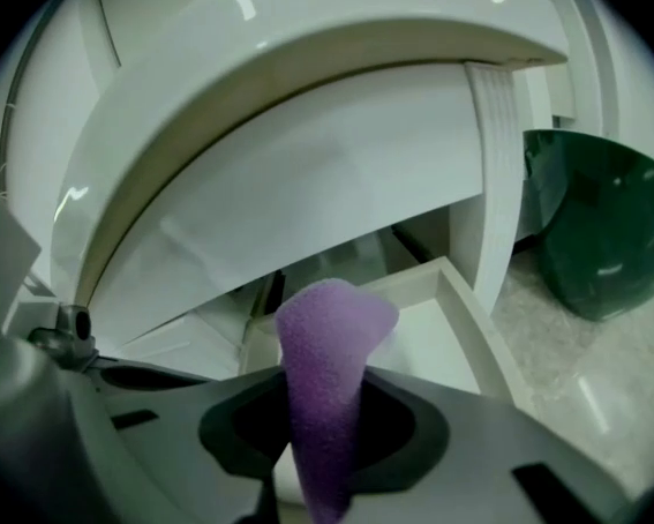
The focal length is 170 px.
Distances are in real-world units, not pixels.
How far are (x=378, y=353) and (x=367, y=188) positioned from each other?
17.3 centimetres

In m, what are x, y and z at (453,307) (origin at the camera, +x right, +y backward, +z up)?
(0.129, -0.150, -0.044)

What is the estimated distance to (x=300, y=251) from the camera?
4.71 inches

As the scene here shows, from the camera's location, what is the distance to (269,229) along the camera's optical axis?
109 mm

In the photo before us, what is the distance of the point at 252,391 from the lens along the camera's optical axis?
57 millimetres

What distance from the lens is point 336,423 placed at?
2.30 inches

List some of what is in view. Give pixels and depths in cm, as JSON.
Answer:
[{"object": "open drawer", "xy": [474, 326], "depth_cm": 11.6}]

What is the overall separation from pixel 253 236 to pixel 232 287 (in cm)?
5.3

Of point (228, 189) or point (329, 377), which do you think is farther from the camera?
point (228, 189)

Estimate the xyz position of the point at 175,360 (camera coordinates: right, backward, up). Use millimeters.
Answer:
(-241, -199, -151)

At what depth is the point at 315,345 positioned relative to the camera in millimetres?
73

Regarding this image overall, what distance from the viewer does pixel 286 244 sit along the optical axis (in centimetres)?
11.6

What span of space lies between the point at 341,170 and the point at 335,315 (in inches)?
3.12

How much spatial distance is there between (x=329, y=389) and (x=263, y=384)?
30 millimetres

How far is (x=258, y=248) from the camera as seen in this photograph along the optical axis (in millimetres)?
116

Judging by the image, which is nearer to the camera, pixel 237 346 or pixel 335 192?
pixel 335 192

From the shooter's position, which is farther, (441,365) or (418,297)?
(418,297)

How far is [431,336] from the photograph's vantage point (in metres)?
0.168
